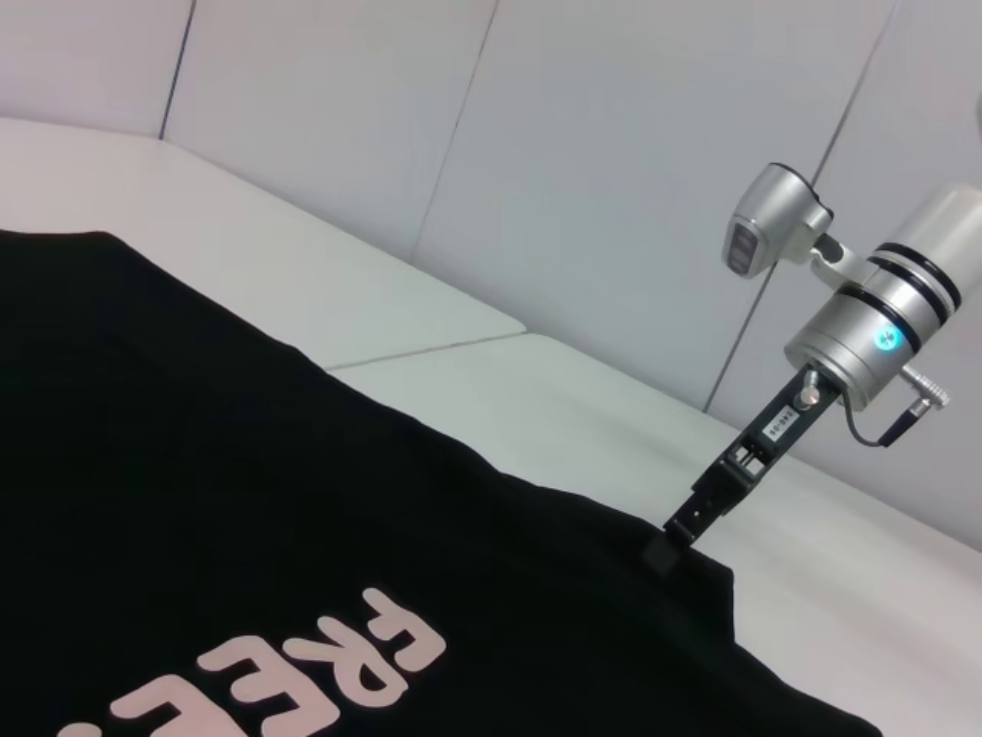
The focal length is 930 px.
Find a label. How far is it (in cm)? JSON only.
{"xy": [786, 418], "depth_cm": 51.6}
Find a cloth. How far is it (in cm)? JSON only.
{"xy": [247, 551], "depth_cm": 41.9}
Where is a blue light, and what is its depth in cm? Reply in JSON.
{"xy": [887, 338], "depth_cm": 50.5}
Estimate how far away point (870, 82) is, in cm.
79.2
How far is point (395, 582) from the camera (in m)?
0.435
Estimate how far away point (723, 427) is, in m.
0.867
